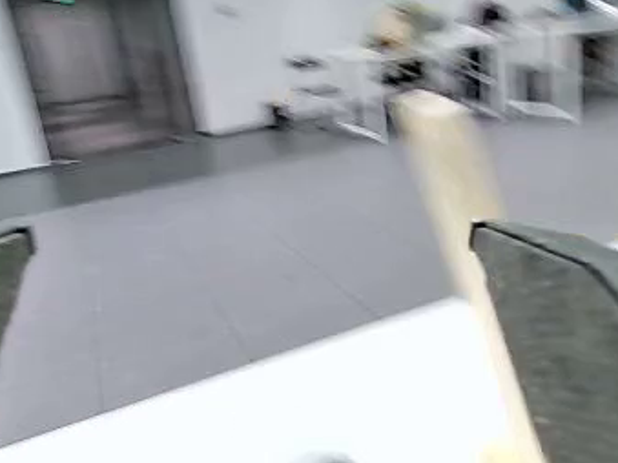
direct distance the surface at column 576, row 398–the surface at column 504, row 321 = 0.02 meters.
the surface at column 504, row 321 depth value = 0.09 meters.
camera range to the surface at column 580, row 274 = 0.07 meters.
